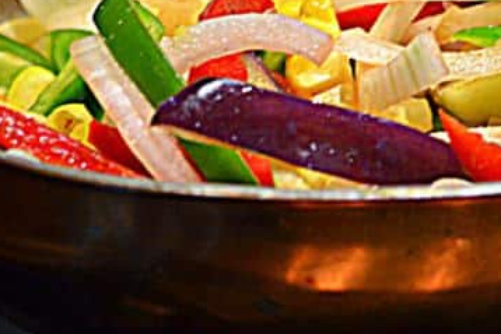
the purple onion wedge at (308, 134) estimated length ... 0.061 m
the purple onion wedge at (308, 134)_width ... 0.013 m
